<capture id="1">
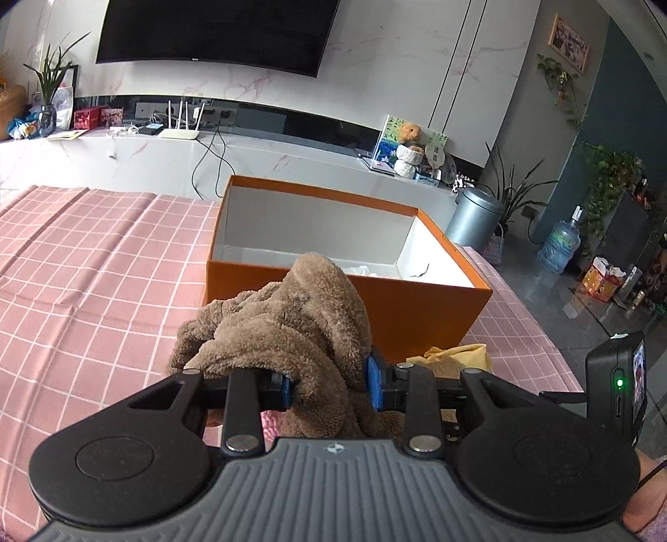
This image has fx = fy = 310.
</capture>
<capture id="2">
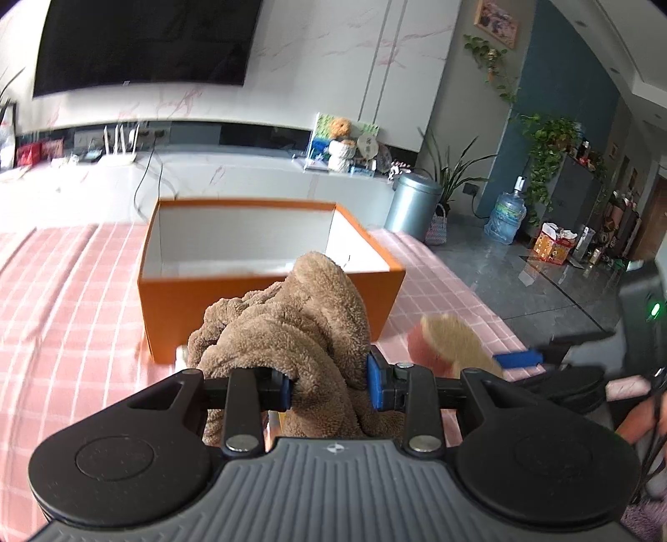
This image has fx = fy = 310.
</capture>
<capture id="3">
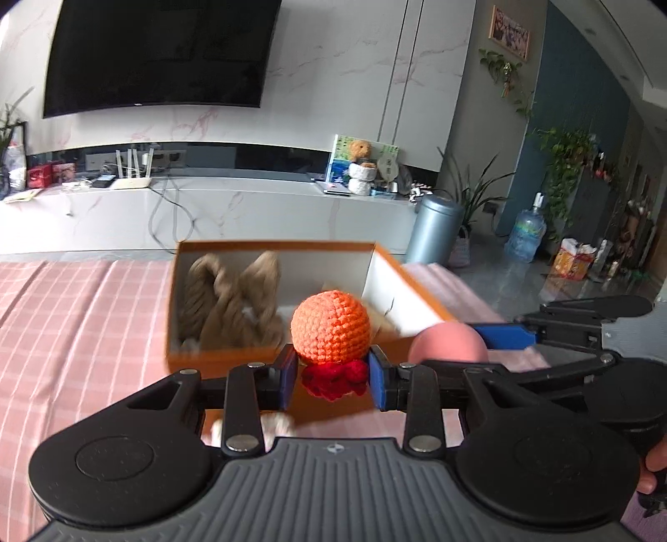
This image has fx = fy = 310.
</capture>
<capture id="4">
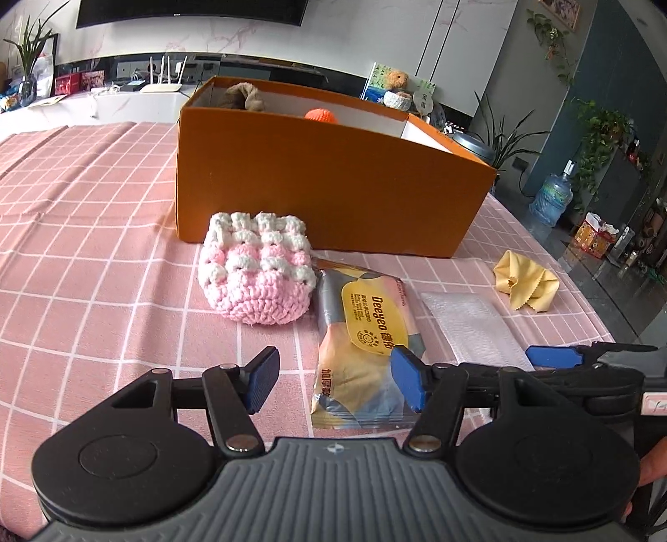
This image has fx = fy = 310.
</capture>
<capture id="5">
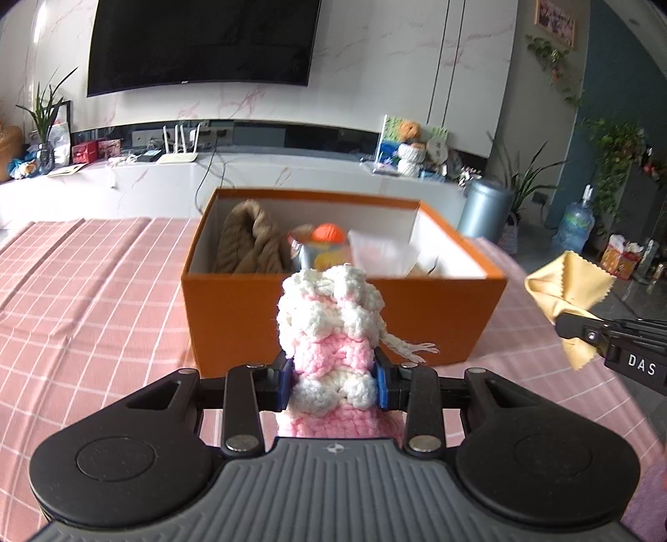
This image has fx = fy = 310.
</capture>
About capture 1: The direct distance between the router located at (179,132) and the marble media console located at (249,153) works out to 40 centimetres.
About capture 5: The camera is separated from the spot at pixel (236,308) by 23 centimetres.
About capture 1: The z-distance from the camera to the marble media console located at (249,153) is 132 centimetres.
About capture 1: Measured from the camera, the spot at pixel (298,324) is 13 centimetres away.
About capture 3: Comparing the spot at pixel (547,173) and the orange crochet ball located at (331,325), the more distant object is the spot at pixel (547,173).
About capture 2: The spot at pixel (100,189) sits 113 centimetres from the camera.
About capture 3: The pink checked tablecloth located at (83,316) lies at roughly 35 centimetres from the camera.
